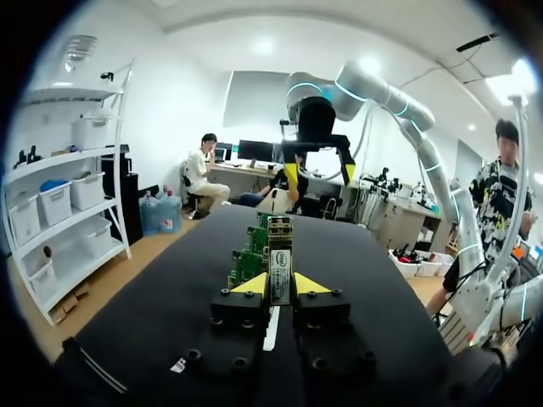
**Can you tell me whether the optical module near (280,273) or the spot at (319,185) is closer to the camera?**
The optical module near (280,273)

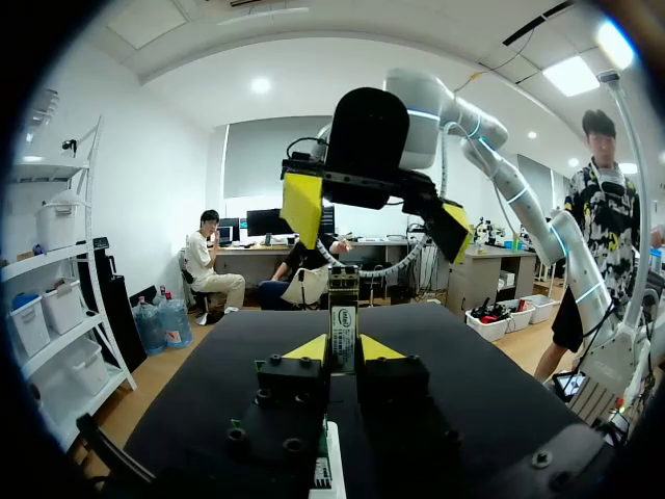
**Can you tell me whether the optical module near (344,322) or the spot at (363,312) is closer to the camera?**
The optical module near (344,322)

